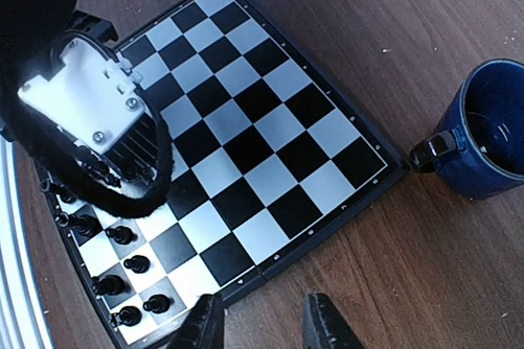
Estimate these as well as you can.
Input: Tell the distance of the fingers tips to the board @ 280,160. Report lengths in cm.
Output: 19.1 cm
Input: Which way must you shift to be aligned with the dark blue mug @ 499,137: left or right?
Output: Right
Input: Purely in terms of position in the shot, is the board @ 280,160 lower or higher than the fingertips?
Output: Higher
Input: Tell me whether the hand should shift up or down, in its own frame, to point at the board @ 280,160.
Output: Down
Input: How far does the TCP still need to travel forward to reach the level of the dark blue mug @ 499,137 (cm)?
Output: 17.1 cm
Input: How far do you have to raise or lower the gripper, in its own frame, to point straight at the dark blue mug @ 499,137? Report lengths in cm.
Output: Down by 3.0 cm
